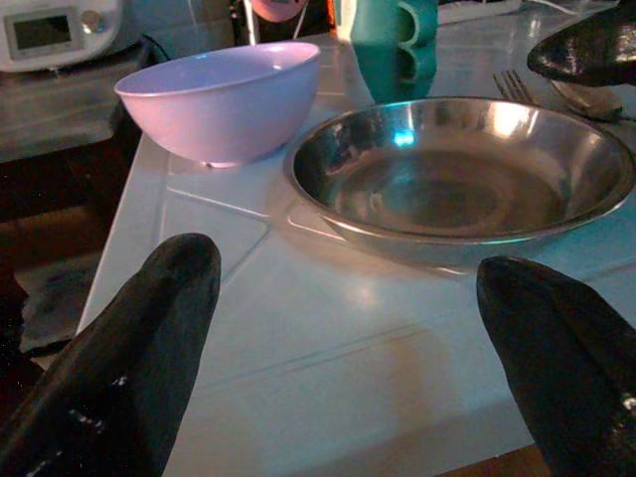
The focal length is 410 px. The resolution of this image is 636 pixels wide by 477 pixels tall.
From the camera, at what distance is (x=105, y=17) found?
69.2 cm

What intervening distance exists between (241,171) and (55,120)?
33.0 cm

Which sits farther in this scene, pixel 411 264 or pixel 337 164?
pixel 337 164

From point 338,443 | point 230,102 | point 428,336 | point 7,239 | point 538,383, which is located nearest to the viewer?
point 538,383

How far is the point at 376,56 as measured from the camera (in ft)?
0.950

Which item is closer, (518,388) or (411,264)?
(518,388)

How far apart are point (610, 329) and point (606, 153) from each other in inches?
6.09

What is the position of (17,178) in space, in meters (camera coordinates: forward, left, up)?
(0.439, 0.335, 0.067)

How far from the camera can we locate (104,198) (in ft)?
1.578

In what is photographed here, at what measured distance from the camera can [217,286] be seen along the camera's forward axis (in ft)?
0.324

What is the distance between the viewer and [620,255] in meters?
0.162

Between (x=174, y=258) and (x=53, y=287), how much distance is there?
1.035 metres

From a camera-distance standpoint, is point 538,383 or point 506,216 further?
point 506,216

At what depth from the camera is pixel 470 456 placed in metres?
0.121

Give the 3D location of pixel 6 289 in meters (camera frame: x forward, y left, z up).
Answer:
(0.973, 0.769, -0.124)

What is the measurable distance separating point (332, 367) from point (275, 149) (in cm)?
18.2

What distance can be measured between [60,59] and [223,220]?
0.672 m

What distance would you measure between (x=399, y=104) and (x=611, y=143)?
11.9 centimetres

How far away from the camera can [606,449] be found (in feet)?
0.191

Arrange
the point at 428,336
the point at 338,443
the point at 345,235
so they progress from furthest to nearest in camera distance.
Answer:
the point at 345,235, the point at 428,336, the point at 338,443

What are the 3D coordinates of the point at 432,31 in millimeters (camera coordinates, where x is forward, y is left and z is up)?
(265, -74, 138)

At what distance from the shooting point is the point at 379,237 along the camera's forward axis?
0.153 meters

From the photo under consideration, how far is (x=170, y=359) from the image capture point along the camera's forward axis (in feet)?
0.231
